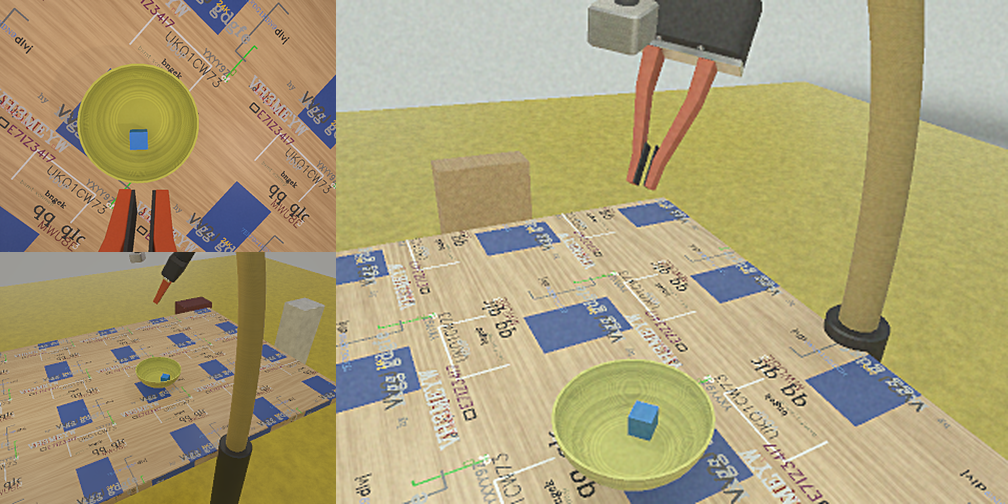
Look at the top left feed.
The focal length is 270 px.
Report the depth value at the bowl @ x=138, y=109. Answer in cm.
40.8 cm.

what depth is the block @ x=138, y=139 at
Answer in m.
0.387 m.

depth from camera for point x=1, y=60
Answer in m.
0.382 m.

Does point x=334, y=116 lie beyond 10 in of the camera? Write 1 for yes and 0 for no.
1

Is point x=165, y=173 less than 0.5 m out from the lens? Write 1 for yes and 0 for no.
1

